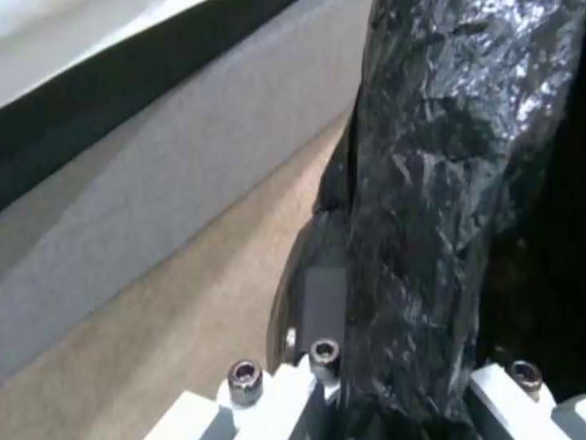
**Question:** Which is the far one, the point at (x=225, y=354) or the point at (x=22, y=95)?
**Answer:** point at (x=225, y=354)

**Question:** Which is the far one, the point at (x=80, y=200) or the point at (x=142, y=339)?
**Answer:** point at (x=142, y=339)

**Question:** Which is the far one, the point at (x=51, y=395) or the point at (x=27, y=0)?
**Answer:** point at (x=51, y=395)

